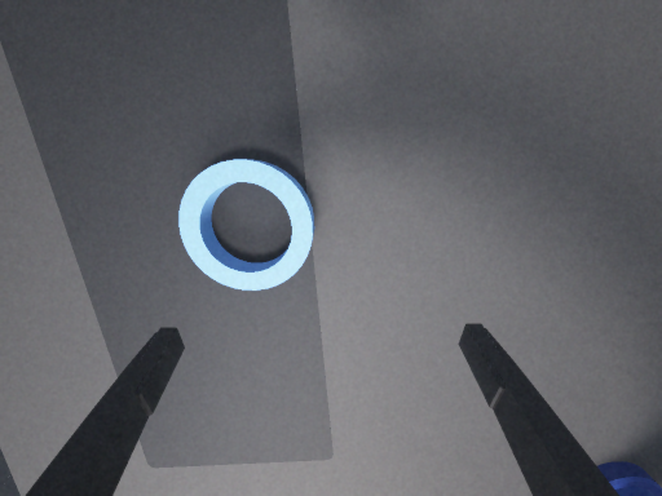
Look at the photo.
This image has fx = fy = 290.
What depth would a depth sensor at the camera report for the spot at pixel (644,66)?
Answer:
223 millimeters
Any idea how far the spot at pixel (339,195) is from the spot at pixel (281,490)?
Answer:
366 millimeters
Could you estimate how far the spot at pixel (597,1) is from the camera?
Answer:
211 millimeters
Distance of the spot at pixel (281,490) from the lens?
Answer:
358 millimeters
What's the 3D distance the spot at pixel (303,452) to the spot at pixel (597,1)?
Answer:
492 millimeters
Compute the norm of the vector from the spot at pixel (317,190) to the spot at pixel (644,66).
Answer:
269 millimeters
